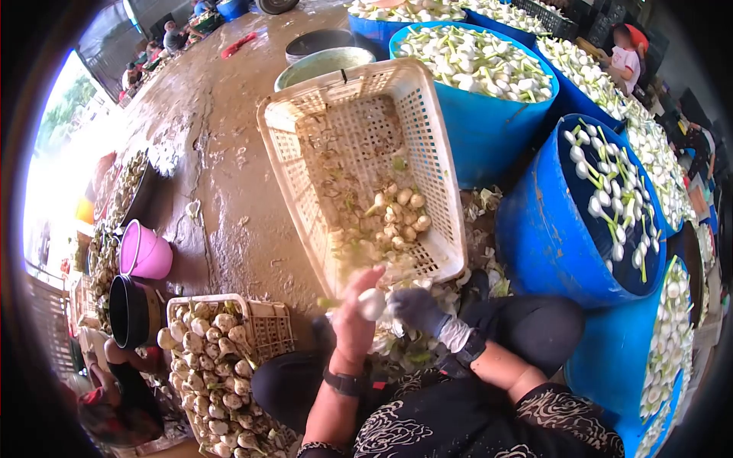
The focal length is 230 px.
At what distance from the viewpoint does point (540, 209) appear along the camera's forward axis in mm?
474

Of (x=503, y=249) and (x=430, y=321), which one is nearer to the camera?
(x=430, y=321)

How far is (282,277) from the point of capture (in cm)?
76.6

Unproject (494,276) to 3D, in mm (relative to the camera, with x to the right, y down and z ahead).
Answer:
(383, 150, 728)

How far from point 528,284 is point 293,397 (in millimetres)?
719

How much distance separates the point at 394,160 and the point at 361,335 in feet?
1.726

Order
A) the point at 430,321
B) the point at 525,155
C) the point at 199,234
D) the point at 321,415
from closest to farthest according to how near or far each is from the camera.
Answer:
the point at 321,415 → the point at 430,321 → the point at 525,155 → the point at 199,234

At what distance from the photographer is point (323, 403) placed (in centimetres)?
28.5

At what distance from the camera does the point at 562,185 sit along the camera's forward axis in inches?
14.93

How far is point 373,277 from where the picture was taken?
357 millimetres

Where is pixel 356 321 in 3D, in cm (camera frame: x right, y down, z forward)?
(-3.8, 12.9, 32.2)

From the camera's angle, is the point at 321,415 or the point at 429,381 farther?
the point at 429,381

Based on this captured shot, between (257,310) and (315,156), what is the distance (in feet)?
1.517

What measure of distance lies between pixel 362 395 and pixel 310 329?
47.2 cm

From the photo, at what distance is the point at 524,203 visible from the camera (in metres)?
0.560

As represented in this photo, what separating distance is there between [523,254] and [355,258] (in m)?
0.501

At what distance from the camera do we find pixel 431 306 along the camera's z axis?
15.22 inches

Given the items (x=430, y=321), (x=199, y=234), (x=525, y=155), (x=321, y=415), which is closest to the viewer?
(x=321, y=415)

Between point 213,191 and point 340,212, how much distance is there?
0.696 meters

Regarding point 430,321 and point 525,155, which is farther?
point 525,155

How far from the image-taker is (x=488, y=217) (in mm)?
808

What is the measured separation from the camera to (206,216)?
82.7 cm

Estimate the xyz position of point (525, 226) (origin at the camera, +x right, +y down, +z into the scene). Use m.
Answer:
(0.390, -0.016, 0.552)
